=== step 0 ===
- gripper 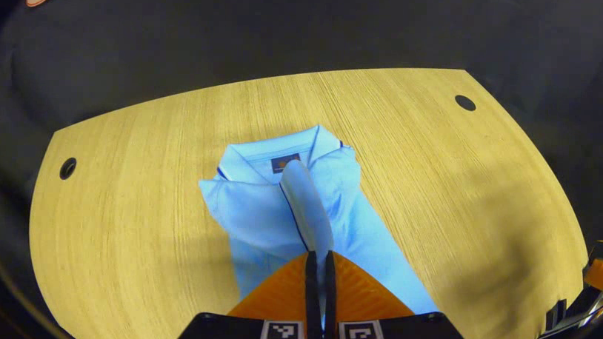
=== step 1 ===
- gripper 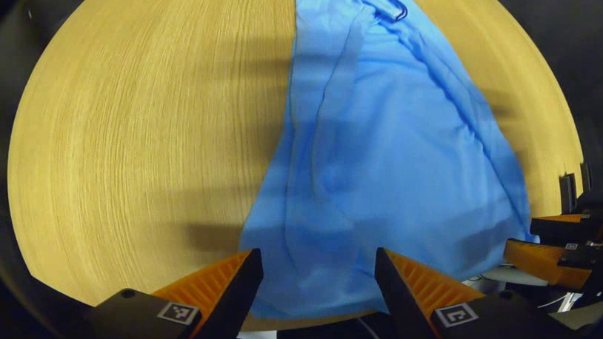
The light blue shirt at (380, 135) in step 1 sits 7.8 in from the camera.
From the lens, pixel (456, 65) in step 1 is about 8.6 in away.
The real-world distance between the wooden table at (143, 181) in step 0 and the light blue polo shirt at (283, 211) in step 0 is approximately 9.4 in.
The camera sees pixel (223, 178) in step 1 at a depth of 7.3 in.
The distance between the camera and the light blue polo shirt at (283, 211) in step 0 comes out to 10.3 in.
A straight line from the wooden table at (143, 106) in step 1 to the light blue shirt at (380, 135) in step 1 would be 9.1 in long.
